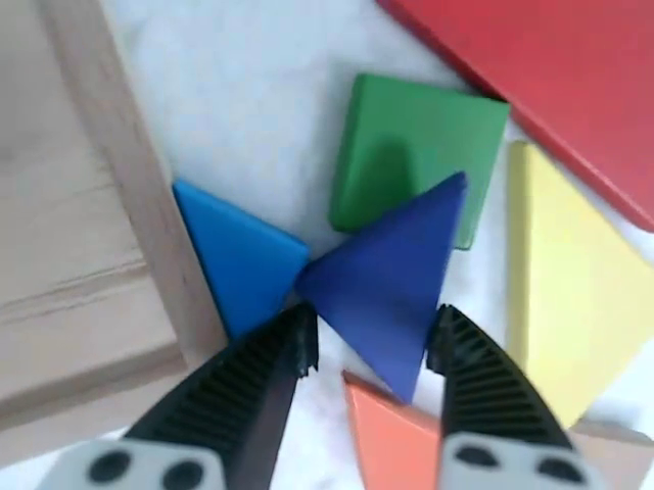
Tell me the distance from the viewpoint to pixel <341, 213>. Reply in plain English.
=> The depth of pixel <341, 213> is 10.8 cm.
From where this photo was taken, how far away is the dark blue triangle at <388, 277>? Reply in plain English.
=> The dark blue triangle at <388, 277> sits 10.3 cm from the camera.
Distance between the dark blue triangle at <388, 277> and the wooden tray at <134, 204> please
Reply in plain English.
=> The straight-line distance between the dark blue triangle at <388, 277> and the wooden tray at <134, 204> is 5.8 cm.
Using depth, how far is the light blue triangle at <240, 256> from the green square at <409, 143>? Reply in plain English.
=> The light blue triangle at <240, 256> and the green square at <409, 143> are 4.7 cm apart.
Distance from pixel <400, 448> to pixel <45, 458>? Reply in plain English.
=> A straight line from pixel <45, 458> to pixel <400, 448> would be 9.3 cm long.
